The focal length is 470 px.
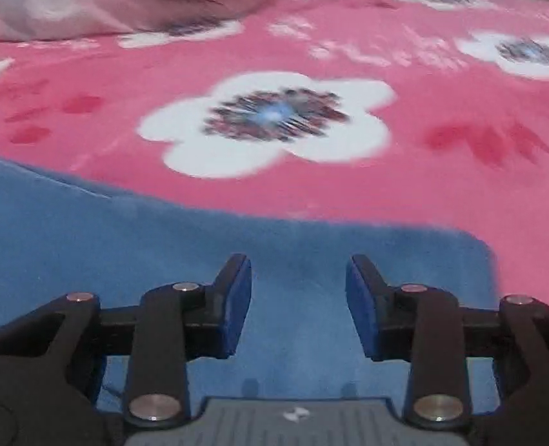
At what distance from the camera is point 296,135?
1.439ft

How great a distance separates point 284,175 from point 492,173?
17.3 centimetres

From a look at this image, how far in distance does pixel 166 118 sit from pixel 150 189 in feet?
0.479

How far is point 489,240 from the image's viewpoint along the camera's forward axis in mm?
301

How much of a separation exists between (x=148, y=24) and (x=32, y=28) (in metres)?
0.240

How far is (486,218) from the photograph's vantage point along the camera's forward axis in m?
0.323

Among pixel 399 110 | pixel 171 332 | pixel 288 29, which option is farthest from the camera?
pixel 288 29

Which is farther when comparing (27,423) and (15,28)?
(15,28)

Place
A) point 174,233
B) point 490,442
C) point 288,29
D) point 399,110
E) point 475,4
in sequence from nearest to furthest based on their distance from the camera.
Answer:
point 490,442
point 174,233
point 399,110
point 288,29
point 475,4

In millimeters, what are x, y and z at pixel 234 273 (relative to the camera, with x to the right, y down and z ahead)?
(-10, 13, 118)

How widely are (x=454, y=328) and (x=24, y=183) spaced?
331 millimetres

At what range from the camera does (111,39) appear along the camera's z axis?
0.769m

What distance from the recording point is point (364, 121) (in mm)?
454

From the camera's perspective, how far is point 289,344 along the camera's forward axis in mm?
222

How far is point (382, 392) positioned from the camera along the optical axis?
193mm

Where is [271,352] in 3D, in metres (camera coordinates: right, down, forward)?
(-0.002, 0.060, 0.219)

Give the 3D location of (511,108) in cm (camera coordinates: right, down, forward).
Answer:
(25.9, -11.8, 47.0)

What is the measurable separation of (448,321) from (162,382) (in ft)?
0.168

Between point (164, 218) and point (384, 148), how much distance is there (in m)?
0.211

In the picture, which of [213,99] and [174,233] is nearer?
[174,233]

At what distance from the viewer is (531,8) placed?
3.036 ft

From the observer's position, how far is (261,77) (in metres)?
0.561

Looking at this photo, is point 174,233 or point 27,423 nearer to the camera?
point 27,423
